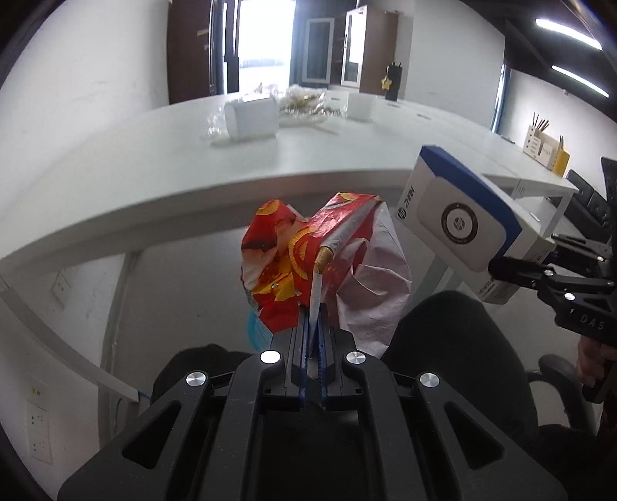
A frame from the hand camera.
Operator: How do the spot at (353, 350) and the spot at (166, 105) compare, which is closer to the camera?
Robot: spot at (353, 350)
Operator: Find the distance between the spot at (400, 110) and the camera. (Unit: meters) A rough figure will do. Leave out the unit.
Robot: 0.67
Operator: Is the crumpled wrapper at (305, 266) farther from the camera than the white table at (193, 166), or is it the other way around?
Robot: white table
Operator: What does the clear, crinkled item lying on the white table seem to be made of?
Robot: Thin clear plastic
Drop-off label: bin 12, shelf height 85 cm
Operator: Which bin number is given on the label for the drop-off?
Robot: Bin 12
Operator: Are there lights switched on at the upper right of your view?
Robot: Yes, there are.
Operator: Depth to the spot at (302, 296), please. (Unit: meters) A rough figure will do. Leave out the unit.
Robot: 0.12
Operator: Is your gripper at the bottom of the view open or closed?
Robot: Your gripper is closed, with its jaws pinched together.
